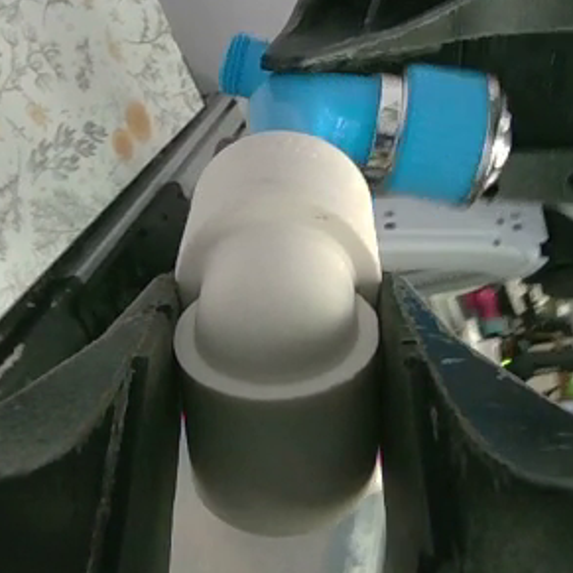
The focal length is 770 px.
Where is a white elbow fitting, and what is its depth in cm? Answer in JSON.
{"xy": [278, 272], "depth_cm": 11.8}
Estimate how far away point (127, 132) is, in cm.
67.5
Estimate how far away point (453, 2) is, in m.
0.230
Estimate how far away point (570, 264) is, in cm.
59.9
